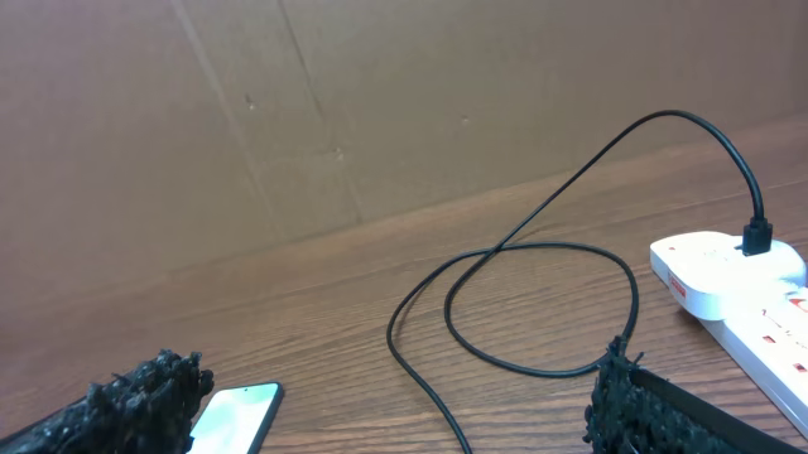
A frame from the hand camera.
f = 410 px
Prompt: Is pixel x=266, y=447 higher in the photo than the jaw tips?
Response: No

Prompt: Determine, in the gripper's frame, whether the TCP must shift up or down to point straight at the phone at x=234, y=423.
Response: Down

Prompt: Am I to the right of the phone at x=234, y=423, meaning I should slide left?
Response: Yes

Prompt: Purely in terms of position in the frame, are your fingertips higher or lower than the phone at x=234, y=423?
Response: Higher

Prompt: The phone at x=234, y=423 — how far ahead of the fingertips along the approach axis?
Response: Roughly 17.2 centimeters

